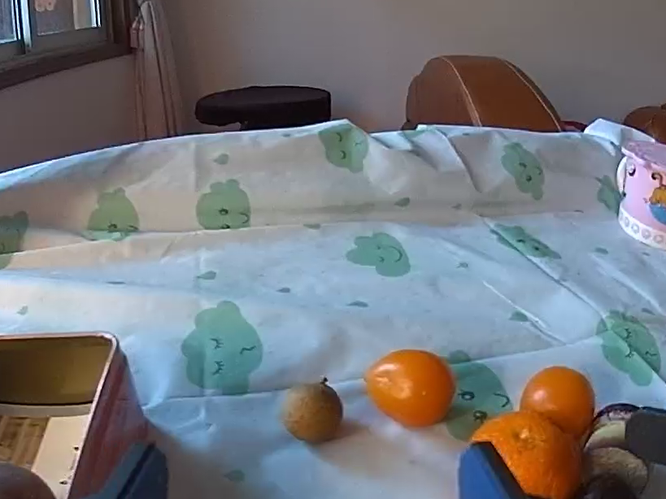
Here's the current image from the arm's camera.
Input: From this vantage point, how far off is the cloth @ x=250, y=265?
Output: About 34.6 centimetres.
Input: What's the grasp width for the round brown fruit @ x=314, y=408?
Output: About 2.5 centimetres.
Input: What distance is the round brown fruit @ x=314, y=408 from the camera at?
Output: About 20.2 centimetres.
